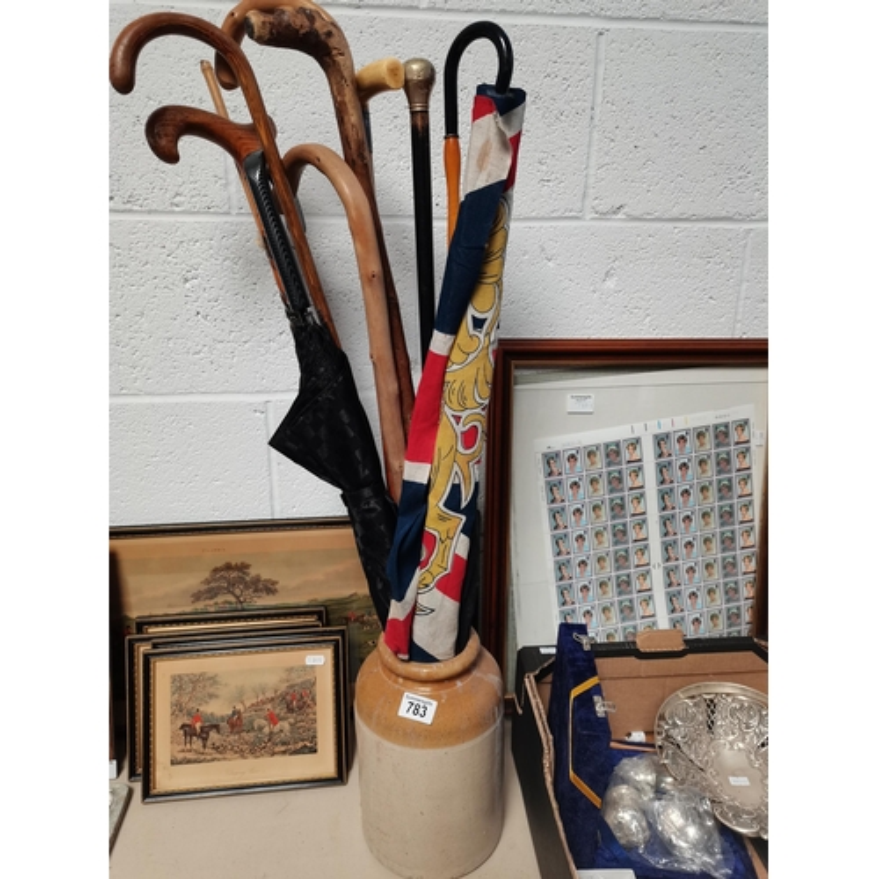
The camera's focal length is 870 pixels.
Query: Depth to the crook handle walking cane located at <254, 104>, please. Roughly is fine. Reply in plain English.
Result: The crook handle walking cane located at <254, 104> appears at a camera distance of 0.99 meters.
